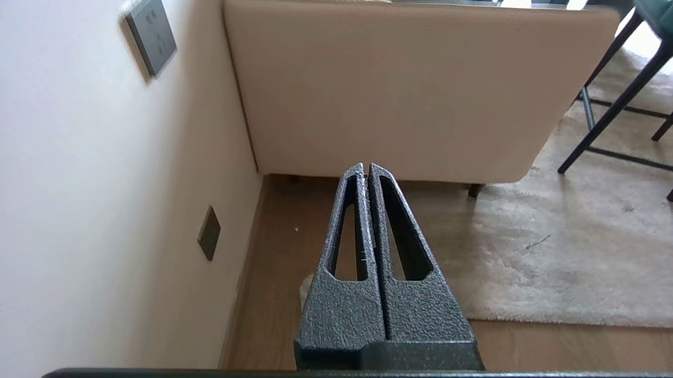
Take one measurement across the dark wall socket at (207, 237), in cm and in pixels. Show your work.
Real size: about 8.6 cm
Edge pixels: (204, 253), (214, 212)
Size in pixels = sqrt((214 - 204)^2 + (253 - 212)^2) = 42 px
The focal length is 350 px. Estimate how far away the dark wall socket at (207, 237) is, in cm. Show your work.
Distance from the camera = focal length * real size / size in pixels = 350 * 8.6 / 42 = 71.7 cm
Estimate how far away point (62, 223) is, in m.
0.314
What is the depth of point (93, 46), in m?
0.342
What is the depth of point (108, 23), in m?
0.361
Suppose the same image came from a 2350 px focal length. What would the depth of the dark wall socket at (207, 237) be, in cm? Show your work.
Distance from the camera = focal length * real size / size in pixels = 2350 * 8.6 / 42 = 481.2 cm
